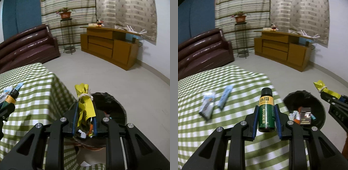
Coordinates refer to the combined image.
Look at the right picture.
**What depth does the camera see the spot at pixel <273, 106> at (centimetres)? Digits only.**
11.0

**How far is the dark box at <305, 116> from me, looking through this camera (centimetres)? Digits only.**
30.9

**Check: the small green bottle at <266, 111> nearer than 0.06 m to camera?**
No.

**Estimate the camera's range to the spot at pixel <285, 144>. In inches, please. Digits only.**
4.5

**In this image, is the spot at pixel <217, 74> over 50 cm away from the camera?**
No.

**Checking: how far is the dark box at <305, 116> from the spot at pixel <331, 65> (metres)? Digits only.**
1.655

